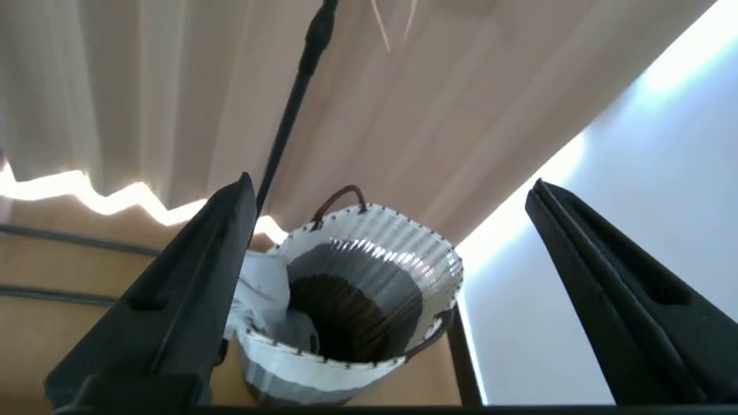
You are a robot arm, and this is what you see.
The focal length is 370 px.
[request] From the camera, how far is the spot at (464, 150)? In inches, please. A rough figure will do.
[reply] 46 in
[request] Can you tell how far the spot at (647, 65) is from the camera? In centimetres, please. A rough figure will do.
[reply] 87 cm
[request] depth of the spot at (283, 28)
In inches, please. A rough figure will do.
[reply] 31 in
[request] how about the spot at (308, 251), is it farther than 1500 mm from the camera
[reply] no
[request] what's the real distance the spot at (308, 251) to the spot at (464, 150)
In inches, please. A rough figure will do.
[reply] 23 in
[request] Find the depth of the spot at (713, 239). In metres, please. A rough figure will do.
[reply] 0.74 m
